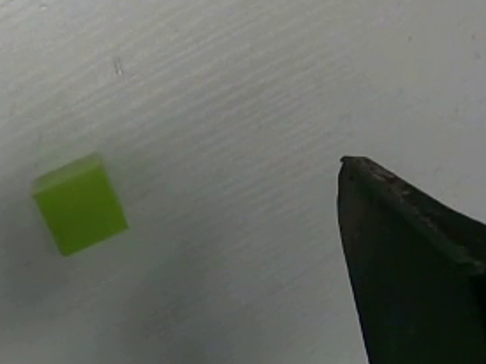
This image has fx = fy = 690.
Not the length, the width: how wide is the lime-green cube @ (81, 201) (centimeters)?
Best guess: 2.7cm.
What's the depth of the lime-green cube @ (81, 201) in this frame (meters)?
Somewhere near 0.246m.
